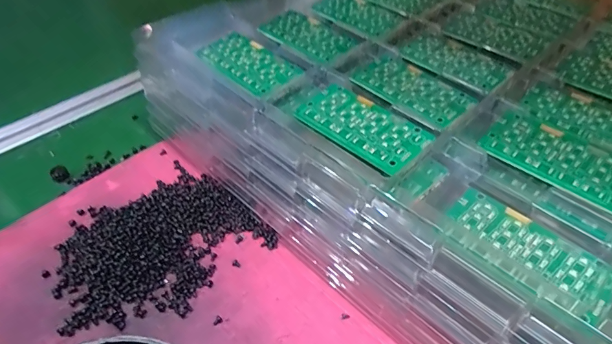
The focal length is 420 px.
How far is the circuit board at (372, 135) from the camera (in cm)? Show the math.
Opposite edges: (312, 94), (414, 158)
Physical size ≈ 8.4 cm
Size in pixels = sqrt((414 - 312)^2 + (158 - 94)^2) = 120 px
Distance = focal length * physical size / size in pixels = 420 * 8.4 / 120 = 29.4 cm
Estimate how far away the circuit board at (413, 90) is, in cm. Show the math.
Opposite edges: (365, 65), (459, 115)
Physical size ≈ 8.4 cm
Size in pixels = sqrt((459 - 365)^2 + (115 - 65)^2) = 106 px
Distance = focal length * physical size / size in pixels = 420 * 8.4 / 106 = 33.3 cm
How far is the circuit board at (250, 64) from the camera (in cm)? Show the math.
Opposite edges: (197, 52), (303, 72)
Physical size ≈ 8.9 cm
Size in pixels = sqrt((303 - 197)^2 + (72 - 52)^2) = 108 px
Distance = focal length * physical size / size in pixels = 420 * 8.9 / 108 = 34.6 cm
